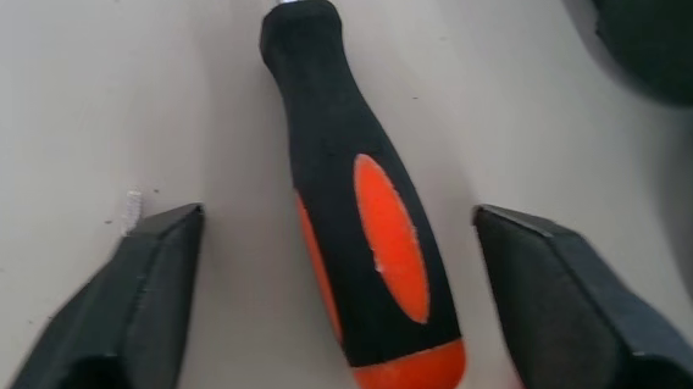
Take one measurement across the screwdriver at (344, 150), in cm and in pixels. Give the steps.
Physical size ~ 2.0 cm
Opposite edges: (292, 168), (387, 137)
Size in the image = sqrt((387 - 292)**2 + (168 - 137)**2) = 100 px
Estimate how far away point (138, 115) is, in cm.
10.9
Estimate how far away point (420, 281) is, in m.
0.086
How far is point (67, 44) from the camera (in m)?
0.111
